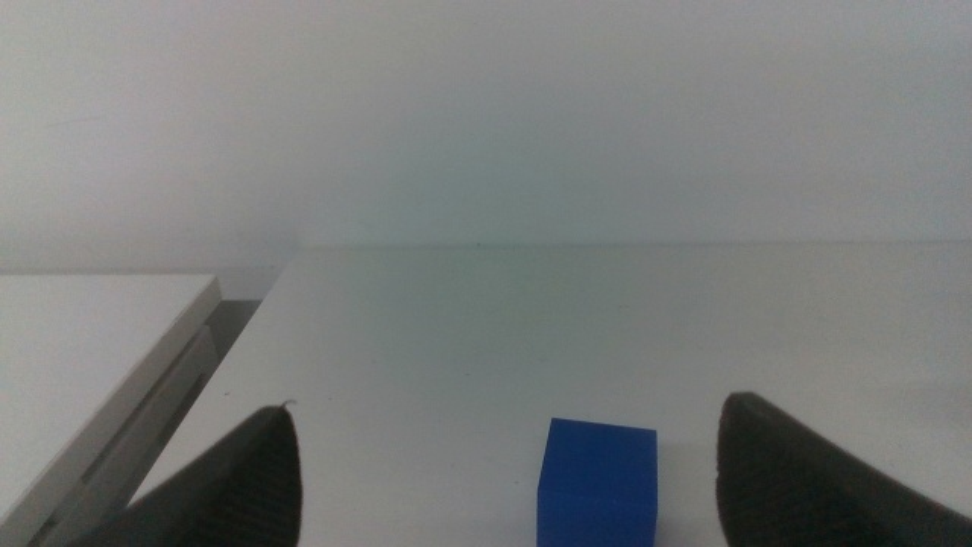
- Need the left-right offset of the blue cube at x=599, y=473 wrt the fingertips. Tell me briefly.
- That's 5 centimeters to the right.
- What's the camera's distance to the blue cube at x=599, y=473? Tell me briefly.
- Approximately 30 centimeters.
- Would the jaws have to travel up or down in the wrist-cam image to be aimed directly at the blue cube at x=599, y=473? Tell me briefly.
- Down, as the camera sees it.
